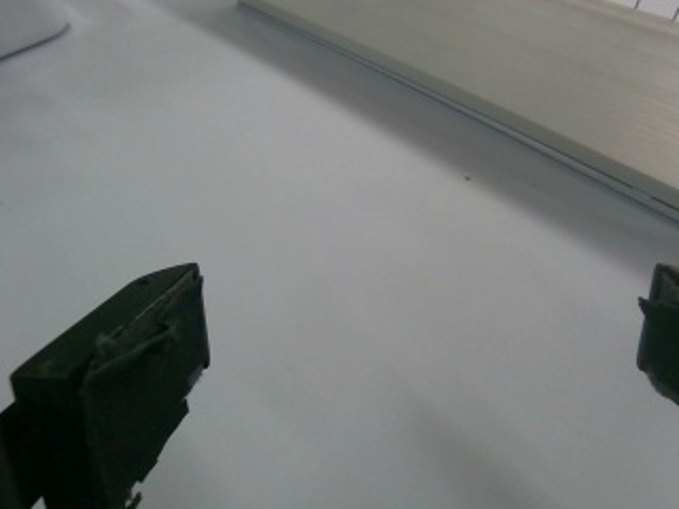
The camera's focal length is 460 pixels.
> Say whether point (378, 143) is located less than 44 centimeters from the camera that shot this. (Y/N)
Y.
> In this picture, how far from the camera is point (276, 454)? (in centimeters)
15.9 centimeters.
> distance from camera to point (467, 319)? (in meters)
0.181 meters.
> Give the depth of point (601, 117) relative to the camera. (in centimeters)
22.4 centimeters.
